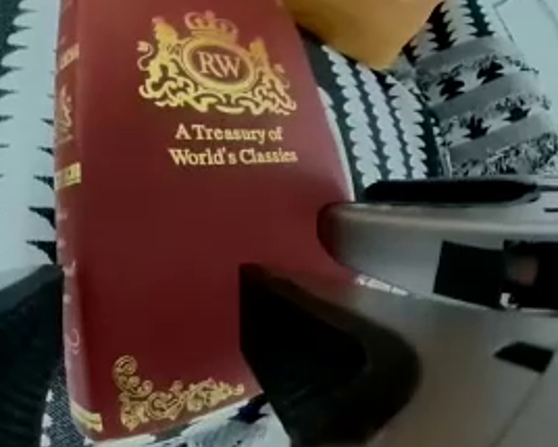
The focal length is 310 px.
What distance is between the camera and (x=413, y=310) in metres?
0.076

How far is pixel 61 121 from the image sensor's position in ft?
0.351

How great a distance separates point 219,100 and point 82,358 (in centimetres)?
13.7

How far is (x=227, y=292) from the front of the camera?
0.157 metres

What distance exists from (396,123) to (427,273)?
0.348 metres

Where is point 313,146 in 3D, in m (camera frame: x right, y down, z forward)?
(0.023, -0.047, 0.203)

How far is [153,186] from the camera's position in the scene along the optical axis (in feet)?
0.418

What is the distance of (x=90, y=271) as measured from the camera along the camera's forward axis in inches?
4.29

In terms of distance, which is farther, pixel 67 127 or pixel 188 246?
pixel 188 246

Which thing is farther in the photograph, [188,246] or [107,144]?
[188,246]

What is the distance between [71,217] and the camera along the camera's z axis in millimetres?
105

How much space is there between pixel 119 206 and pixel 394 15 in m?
0.361

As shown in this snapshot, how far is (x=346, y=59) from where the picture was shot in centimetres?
38.1

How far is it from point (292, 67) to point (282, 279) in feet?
0.543

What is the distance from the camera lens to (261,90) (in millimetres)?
181

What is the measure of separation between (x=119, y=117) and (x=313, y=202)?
0.119m

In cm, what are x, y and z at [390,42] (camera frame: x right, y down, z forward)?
(15.0, -20.5, 35.9)

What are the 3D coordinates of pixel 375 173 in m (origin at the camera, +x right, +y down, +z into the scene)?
(0.105, -0.050, 0.357)

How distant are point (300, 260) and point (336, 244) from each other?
0.081 ft

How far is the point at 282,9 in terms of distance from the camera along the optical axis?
21.5 centimetres
